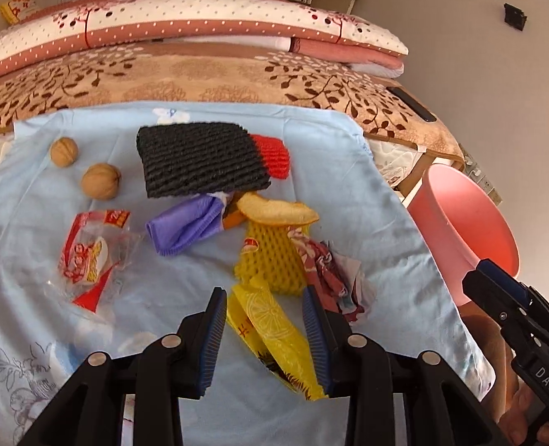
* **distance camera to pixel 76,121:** 23.1 centimeters.
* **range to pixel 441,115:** 125.5 centimeters.
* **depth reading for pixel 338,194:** 28.1 centimeters.
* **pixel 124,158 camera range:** 23.1 centimeters.
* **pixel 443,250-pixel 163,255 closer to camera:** Pixel 163,255.
